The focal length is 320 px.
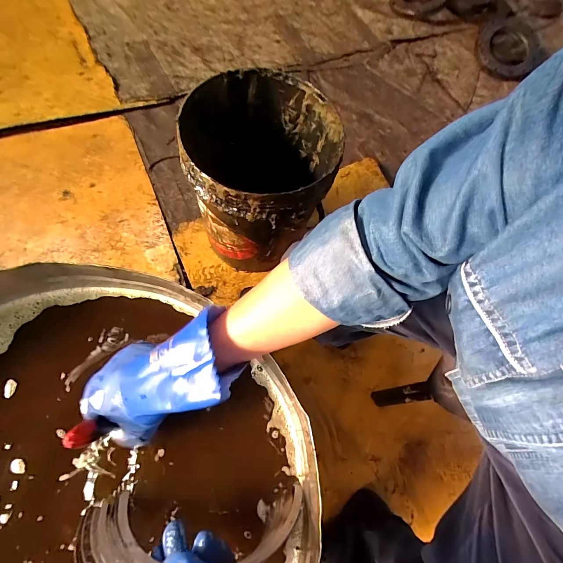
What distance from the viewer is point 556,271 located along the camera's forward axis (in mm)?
188

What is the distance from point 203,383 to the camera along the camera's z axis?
285 millimetres

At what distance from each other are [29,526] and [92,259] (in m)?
0.563

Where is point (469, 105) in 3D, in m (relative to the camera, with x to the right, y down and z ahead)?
(0.721, -0.675, 1.233)

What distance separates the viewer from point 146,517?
1.222 feet

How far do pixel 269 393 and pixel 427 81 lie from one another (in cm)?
124.1

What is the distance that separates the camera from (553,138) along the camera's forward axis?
173 mm

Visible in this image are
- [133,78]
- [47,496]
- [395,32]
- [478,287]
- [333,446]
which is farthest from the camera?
[395,32]

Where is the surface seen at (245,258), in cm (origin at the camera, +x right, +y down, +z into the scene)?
(-8.1, -5.2, 73.0)

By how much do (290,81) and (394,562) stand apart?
2.380ft

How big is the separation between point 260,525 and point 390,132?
1.045 metres

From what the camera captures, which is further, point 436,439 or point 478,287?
point 436,439

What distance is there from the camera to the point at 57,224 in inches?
32.67

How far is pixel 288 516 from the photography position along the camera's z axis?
1.200 ft

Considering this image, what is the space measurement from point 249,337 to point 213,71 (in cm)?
96.6

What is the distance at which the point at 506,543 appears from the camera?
0.318 meters

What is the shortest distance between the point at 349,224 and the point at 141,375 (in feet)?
0.793

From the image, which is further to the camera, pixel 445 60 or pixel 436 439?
pixel 445 60

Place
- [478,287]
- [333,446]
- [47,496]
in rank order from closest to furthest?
1. [478,287]
2. [47,496]
3. [333,446]

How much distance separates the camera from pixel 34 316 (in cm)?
45.3

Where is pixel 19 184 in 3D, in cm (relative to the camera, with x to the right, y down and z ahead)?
(-71.0, -26.4, 87.2)

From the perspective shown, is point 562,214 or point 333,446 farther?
point 333,446

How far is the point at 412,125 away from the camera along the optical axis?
1.051 meters
